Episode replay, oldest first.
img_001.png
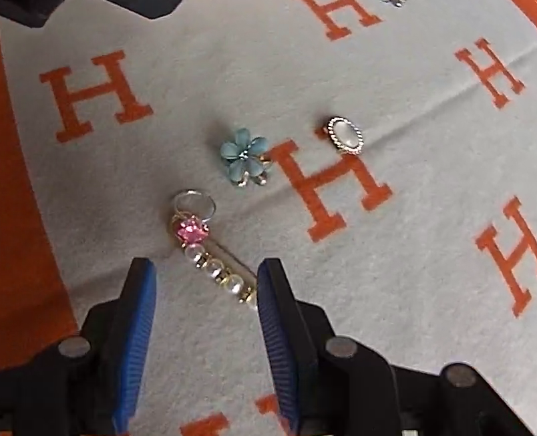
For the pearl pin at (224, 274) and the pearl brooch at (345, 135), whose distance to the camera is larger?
the pearl brooch
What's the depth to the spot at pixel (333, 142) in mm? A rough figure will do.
~182 mm
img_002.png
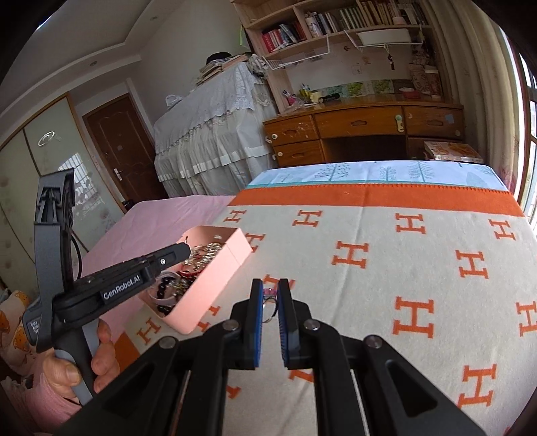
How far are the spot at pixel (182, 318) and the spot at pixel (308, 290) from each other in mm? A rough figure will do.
~164 mm
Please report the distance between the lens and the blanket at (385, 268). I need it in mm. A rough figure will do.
~216 mm
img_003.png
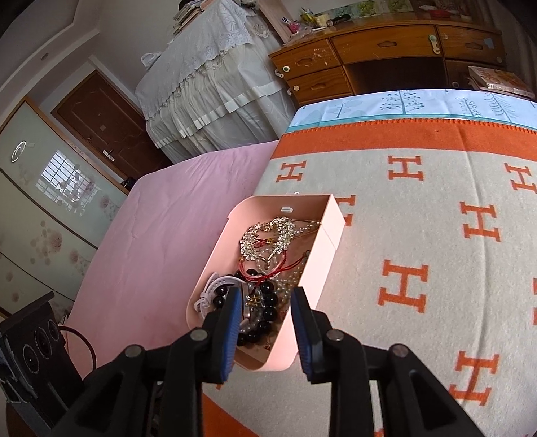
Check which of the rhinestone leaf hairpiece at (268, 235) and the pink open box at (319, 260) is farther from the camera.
the rhinestone leaf hairpiece
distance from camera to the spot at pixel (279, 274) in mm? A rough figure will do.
~236 mm
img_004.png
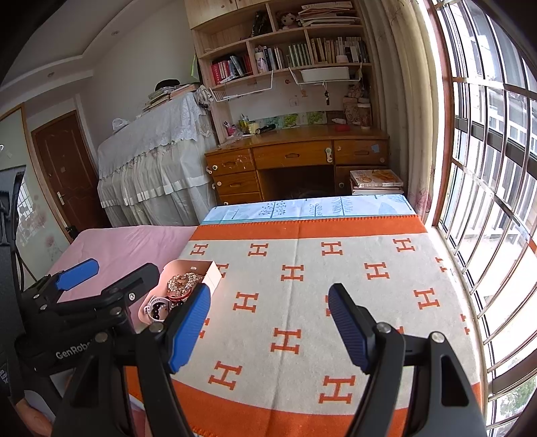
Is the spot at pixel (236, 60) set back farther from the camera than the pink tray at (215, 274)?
yes
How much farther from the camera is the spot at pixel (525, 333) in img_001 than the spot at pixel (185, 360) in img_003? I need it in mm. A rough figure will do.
107 mm
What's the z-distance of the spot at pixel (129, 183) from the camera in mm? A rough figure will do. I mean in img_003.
~2348 mm
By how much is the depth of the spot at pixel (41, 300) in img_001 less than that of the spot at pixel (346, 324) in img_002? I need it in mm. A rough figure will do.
49 mm
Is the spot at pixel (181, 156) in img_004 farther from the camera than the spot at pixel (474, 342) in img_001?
yes
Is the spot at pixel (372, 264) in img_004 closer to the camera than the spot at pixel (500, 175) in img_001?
no
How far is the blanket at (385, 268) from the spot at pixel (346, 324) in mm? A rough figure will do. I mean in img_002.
~85 mm
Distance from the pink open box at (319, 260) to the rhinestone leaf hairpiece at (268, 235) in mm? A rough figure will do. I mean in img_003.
~97 mm
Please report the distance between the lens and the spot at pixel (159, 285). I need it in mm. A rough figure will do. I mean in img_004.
~408 mm
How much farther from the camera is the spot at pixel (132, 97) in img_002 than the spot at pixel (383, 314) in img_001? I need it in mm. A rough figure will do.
2044 mm
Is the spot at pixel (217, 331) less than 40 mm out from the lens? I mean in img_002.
no
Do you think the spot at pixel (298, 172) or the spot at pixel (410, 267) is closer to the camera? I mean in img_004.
the spot at pixel (410, 267)
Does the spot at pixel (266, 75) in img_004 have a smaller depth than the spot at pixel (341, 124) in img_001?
no
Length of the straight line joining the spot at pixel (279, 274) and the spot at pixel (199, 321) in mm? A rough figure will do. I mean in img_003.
~110 mm
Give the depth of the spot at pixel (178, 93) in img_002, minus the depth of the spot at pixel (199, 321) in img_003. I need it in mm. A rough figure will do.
1607 mm
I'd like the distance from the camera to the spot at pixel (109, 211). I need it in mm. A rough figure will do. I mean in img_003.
~1989 mm
